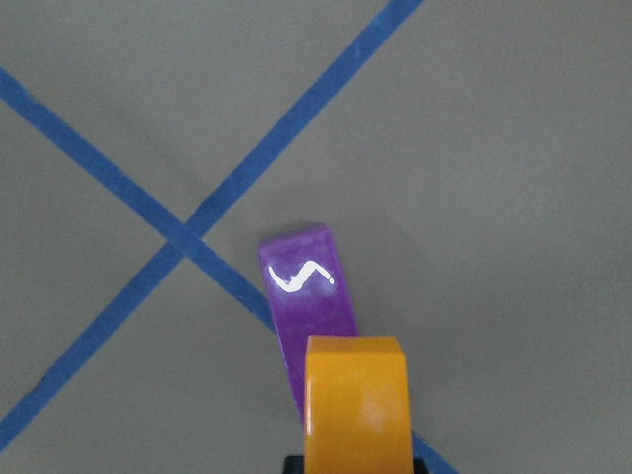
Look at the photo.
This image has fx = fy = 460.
> What's the camera's distance to the purple brick at x=305, y=288? No need to be exact.
Approx. 0.18 m.
> Point x=398, y=449 or point x=535, y=54, which one's closer?
Point x=398, y=449.
> How far does the camera sit from the orange trapezoid at x=356, y=402? No need to be exact.
Approx. 0.14 m.
> What depth would a depth sensor at the camera report for point x=151, y=243? No need to be exact.
Approx. 0.20 m.
> how far away is point x=37, y=244 from the camera in this shot
No need to be exact.
Approx. 0.20 m.
> How far back from the lens is point x=413, y=460? No need to be exact.
Approx. 0.14 m.
> Estimate depth: point x=411, y=90. No need to be exact.
Approx. 0.20 m.
